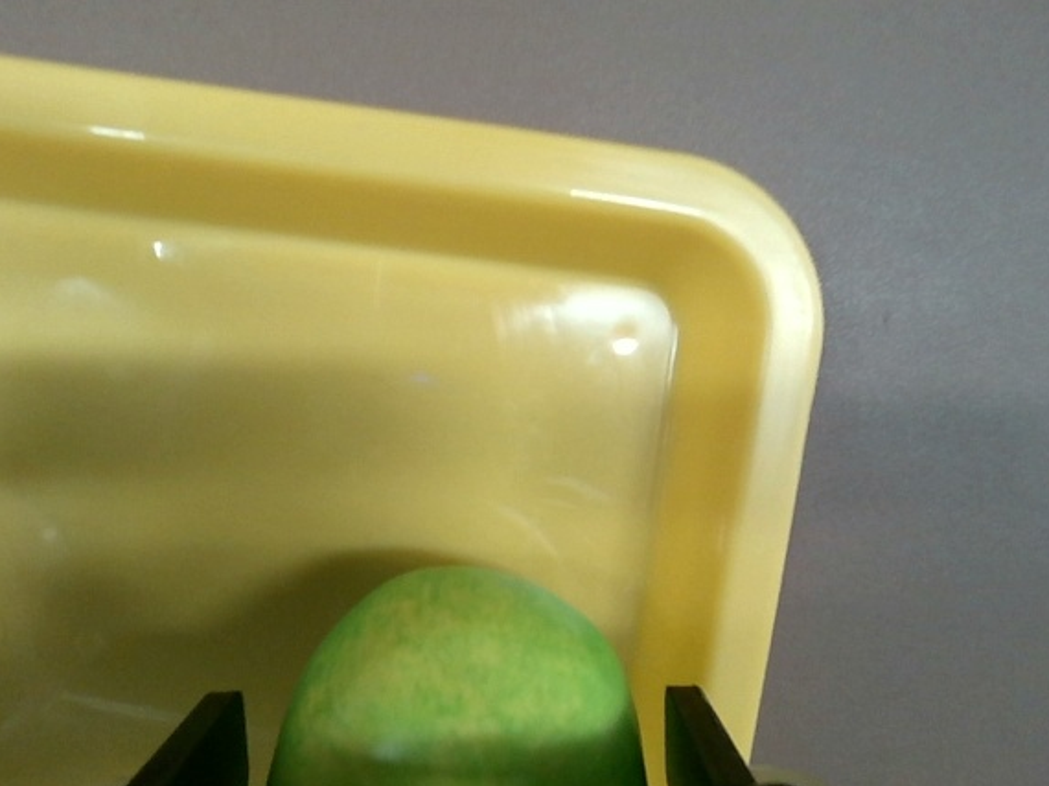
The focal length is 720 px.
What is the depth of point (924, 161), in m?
0.182
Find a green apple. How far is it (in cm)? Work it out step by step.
Location: (457, 681)
Endpoints: (284, 724), (637, 724)
Size in the image = 637 - 284 = 353 px
Actual size ≈ 6.8 cm
Depth = focal length × actual size / size in the image = 720 × 6.8 / 353 = 13.9 cm
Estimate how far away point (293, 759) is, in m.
0.129
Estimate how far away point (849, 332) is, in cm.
18.7
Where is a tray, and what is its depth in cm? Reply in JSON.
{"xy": [278, 367], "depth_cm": 17.4}
